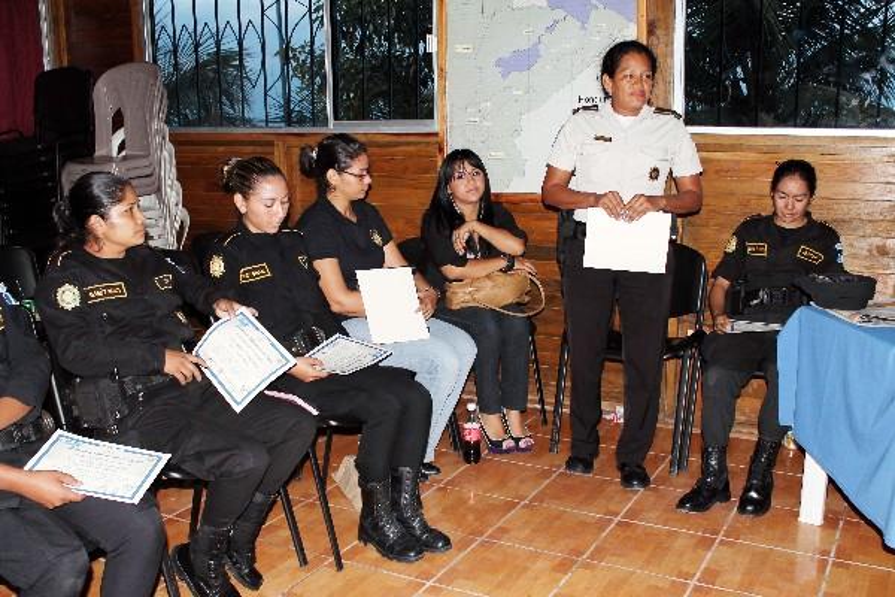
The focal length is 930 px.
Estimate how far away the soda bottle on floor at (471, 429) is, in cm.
376.0
